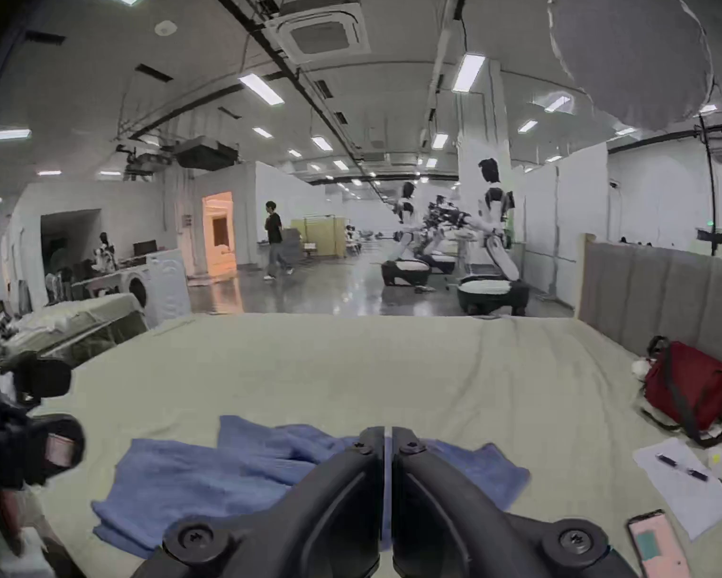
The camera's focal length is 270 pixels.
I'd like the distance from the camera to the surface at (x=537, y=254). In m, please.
I'd say 3.202 m.

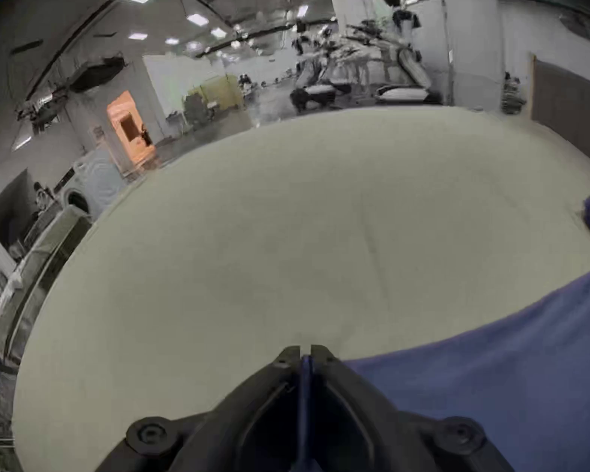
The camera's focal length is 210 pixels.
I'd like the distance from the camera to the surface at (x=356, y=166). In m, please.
I'd say 0.307 m.

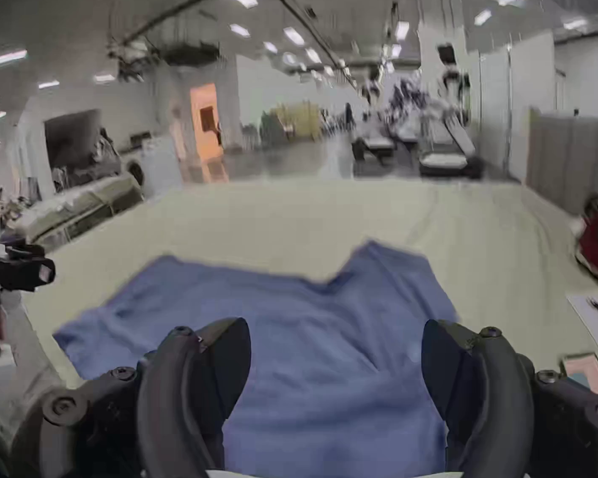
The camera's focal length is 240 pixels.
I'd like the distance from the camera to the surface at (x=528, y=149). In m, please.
I'd say 0.682 m.

